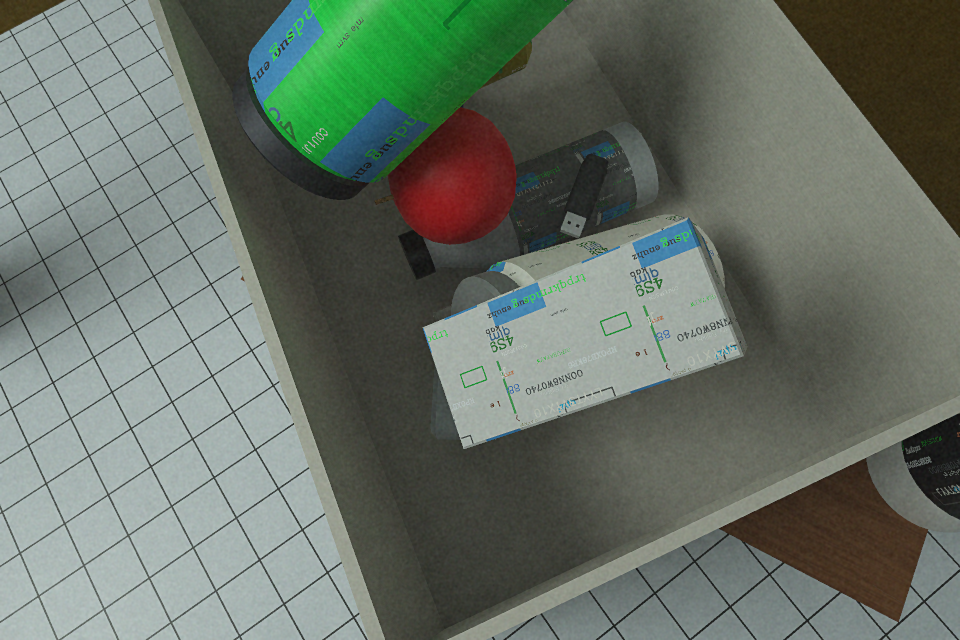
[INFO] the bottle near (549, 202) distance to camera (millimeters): 413
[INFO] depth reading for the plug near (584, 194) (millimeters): 403
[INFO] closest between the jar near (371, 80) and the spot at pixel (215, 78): jar near (371, 80)
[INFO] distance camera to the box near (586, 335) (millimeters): 225
